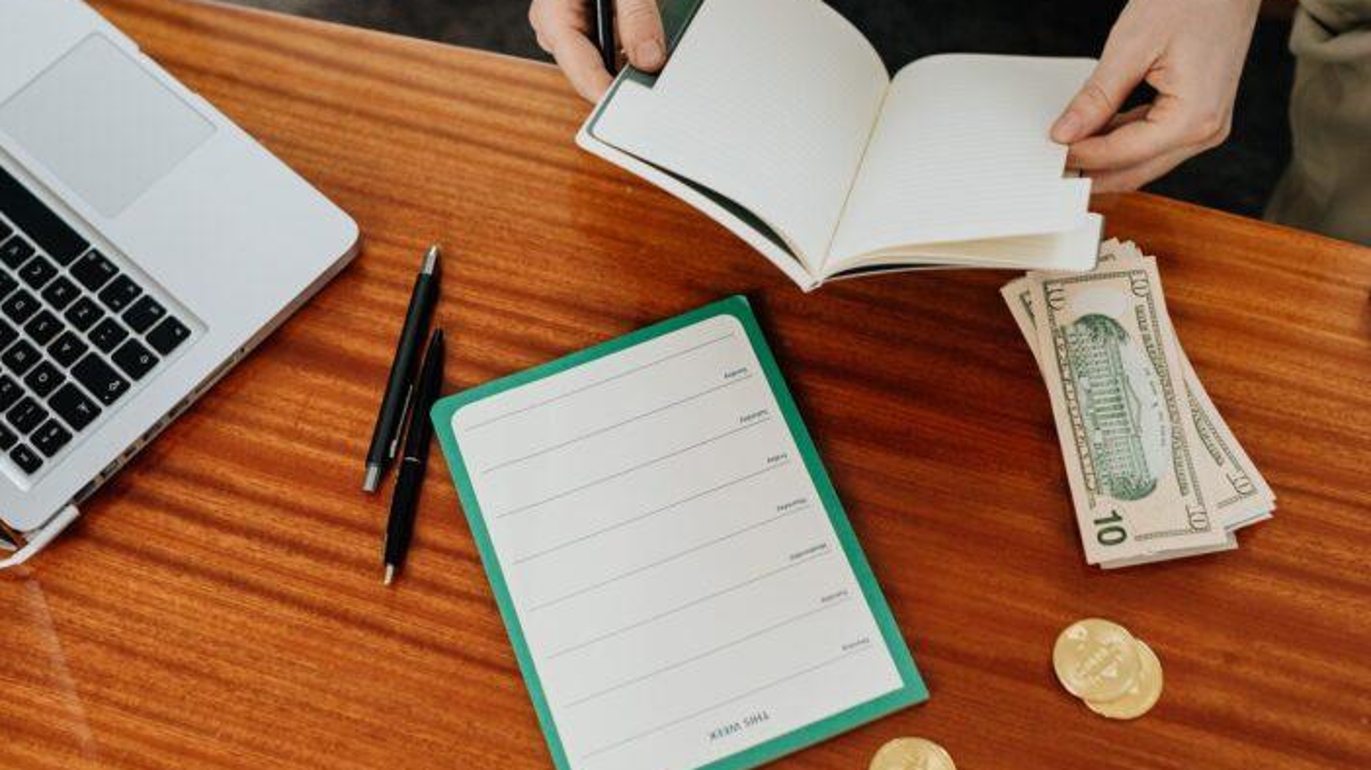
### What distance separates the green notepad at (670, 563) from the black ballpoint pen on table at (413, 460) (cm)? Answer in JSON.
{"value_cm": 12.6}

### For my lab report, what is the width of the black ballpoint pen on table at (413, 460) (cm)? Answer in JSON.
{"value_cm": 1.1}

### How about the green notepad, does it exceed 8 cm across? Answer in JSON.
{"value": true}

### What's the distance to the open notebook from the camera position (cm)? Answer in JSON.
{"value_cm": 84.7}

